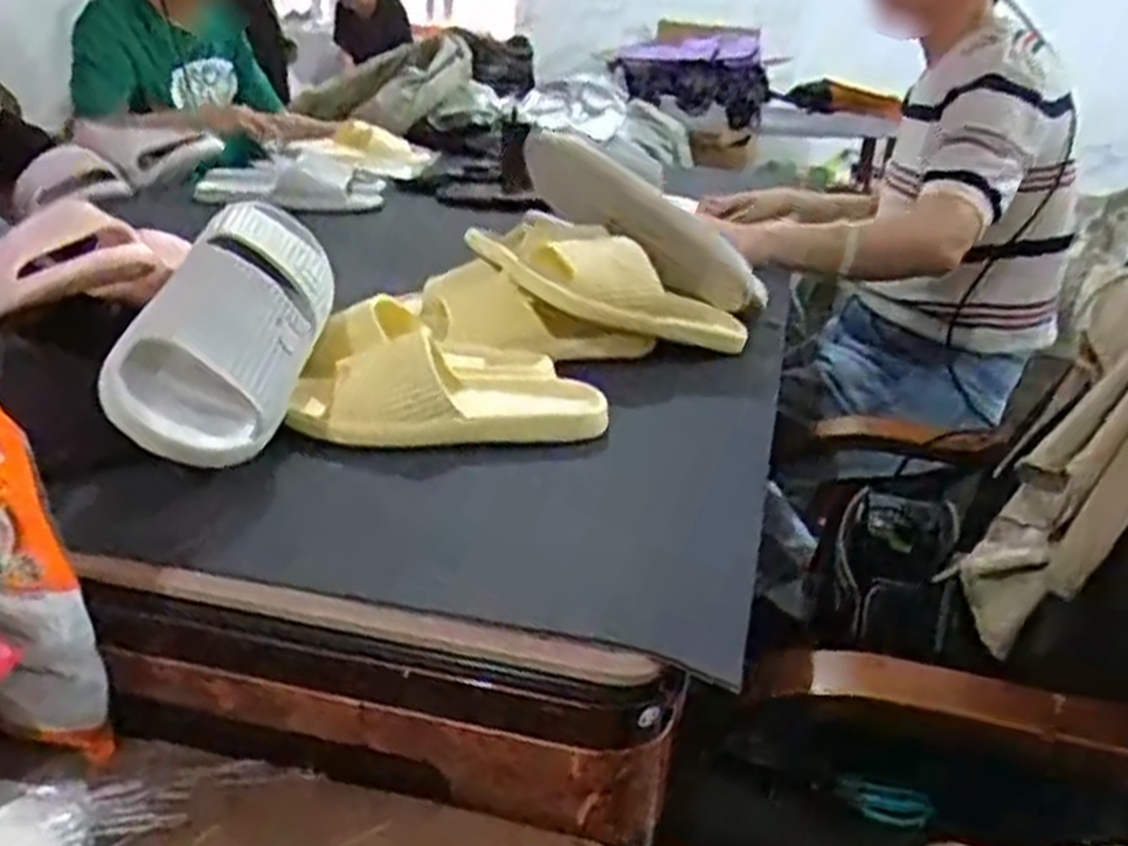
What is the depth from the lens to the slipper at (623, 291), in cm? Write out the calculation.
Edges: (465, 232), (748, 334)
True span across the view ≈ 28.0 cm
Span in the image = √((748 - 465)² + (334 - 232)²) = 301 px
Focal length ≈ 1030 px
Depth = focal length × true span / span in the image = 1030 × 28.0 / 301 = 95.8 cm
